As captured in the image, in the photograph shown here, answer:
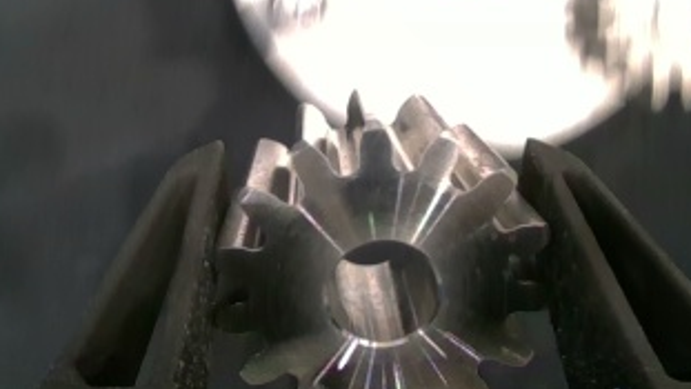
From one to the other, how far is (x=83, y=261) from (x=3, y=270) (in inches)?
1.00

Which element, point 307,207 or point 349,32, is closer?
point 307,207

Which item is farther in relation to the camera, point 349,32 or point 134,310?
point 349,32

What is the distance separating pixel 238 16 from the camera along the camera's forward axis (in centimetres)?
20.3

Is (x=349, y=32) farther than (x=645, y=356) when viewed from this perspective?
Yes

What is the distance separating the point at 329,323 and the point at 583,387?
35mm

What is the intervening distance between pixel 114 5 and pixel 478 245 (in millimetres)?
142

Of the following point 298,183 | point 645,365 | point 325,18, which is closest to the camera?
point 645,365

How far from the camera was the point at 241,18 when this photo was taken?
20.2 centimetres

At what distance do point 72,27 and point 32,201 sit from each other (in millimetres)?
54

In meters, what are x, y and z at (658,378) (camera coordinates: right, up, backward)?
(0.033, -0.020, -0.078)

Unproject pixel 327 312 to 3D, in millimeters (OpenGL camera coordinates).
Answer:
(-3, -17, -104)

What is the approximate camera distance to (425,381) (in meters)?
0.108

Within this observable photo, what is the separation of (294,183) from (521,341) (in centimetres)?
4.1

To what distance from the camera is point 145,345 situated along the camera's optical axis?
0.087m

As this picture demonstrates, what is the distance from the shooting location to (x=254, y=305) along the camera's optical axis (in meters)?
0.103

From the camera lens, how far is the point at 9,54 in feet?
0.662

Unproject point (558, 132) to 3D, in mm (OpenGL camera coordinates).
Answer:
(61, 18, -212)

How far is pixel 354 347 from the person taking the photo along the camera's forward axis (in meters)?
0.106

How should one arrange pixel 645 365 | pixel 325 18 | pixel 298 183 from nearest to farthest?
1. pixel 645 365
2. pixel 298 183
3. pixel 325 18

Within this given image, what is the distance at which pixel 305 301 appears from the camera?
0.103 metres

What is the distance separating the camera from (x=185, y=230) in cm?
10.0

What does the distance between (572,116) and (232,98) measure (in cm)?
9.8
